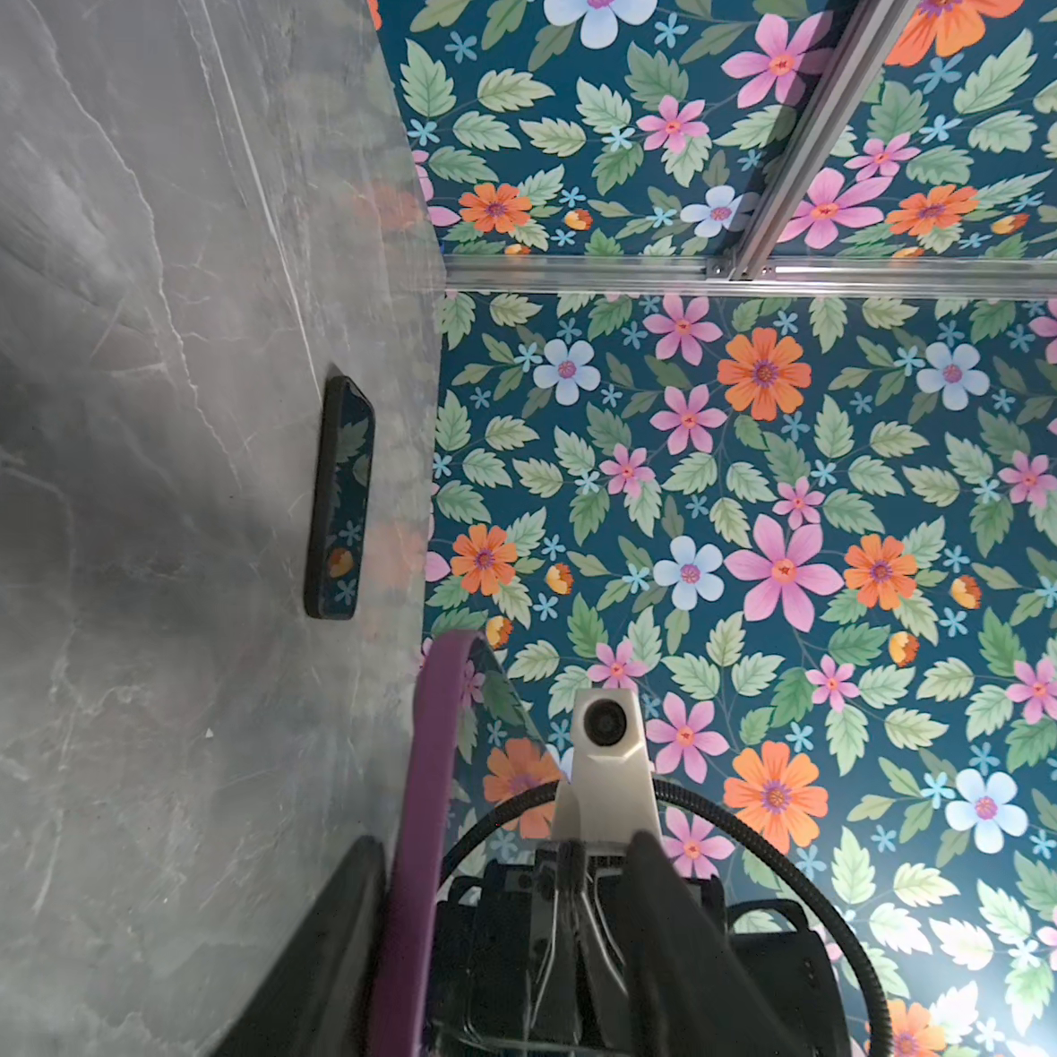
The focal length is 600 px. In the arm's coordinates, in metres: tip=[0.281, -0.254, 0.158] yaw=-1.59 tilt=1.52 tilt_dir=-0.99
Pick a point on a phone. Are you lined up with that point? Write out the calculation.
Phone: pixel (350, 427)
Where the gripper would land if it went straight down: left of the image
Gap right in the image ≈ 0.288 m
Gap up in the image ≈ 0.155 m
Image right, in the arm's axes = (cos(yaw), sin(yaw)) = (cos(-1.59), sin(-1.59)) = (-0.019, -1.000)
Image up, in the arm's axes = (-sin(yaw), cos(yaw)) = (1.000, -0.019)
Move = gap right * image right + gap up * image up = 0.288 * (-0.019, -1.000) + 0.155 * (1.000, -0.019) = (0.150, -0.291) m
New position = tip + move = (0.281, -0.254) + (0.150, -0.291) = (0.431, -0.545) m
Length of the move = sqrt(0.150^2 + (-0.291)^2) = 0.327 m
Lined up (within 0.02 m)? 0.327 >= 0.02, so no
